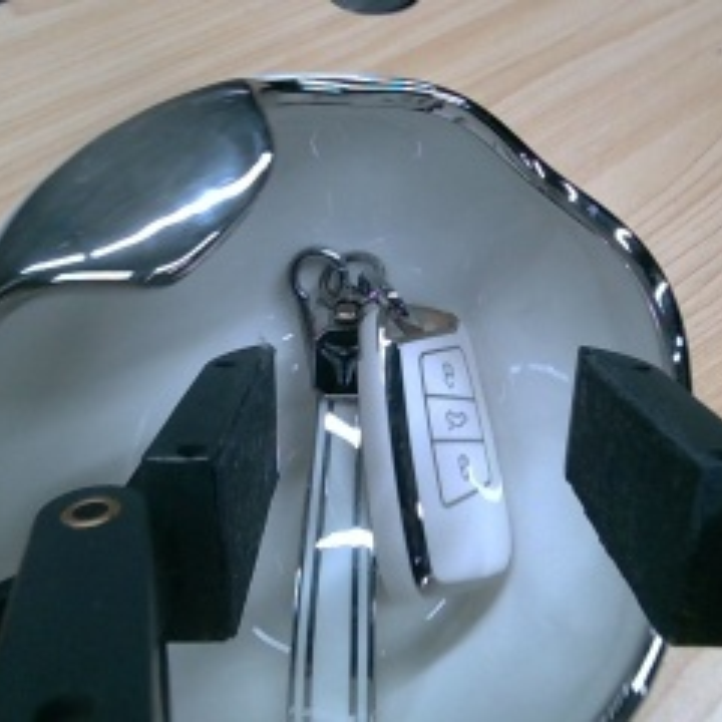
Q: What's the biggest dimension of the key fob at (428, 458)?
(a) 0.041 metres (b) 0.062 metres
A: b
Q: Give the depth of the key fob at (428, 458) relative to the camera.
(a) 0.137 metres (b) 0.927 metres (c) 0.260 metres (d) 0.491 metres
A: a
